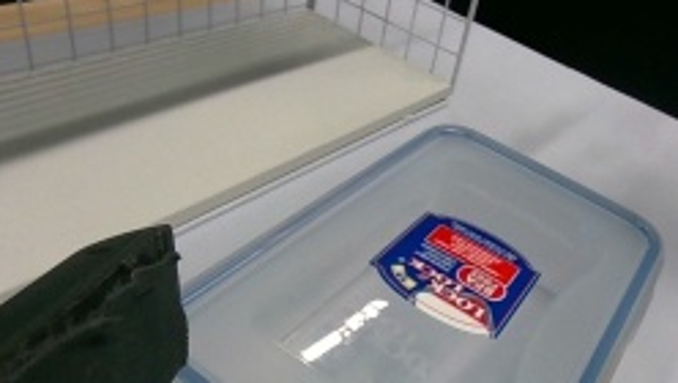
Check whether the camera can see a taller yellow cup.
No.
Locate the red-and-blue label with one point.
column 460, row 274
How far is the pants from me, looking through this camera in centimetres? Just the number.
Pants not found.
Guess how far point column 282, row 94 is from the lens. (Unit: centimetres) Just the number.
40.5
